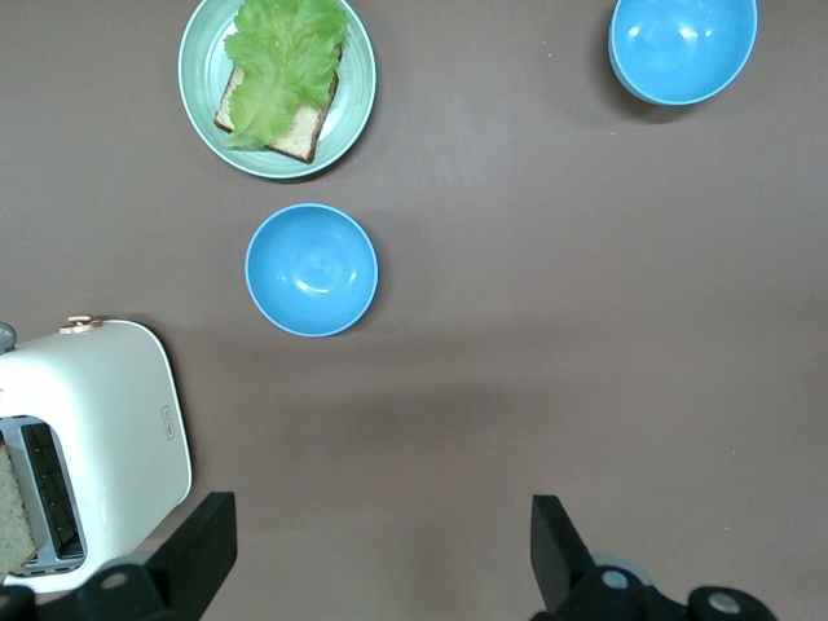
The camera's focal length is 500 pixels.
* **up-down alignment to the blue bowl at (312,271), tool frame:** 8 centimeters up.
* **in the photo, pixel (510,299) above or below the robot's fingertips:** Above.
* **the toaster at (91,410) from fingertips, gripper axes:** 28 centimeters left, 4 centimeters down, 27 centimeters forward.
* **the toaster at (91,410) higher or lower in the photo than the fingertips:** Higher.
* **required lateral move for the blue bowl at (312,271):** Left.
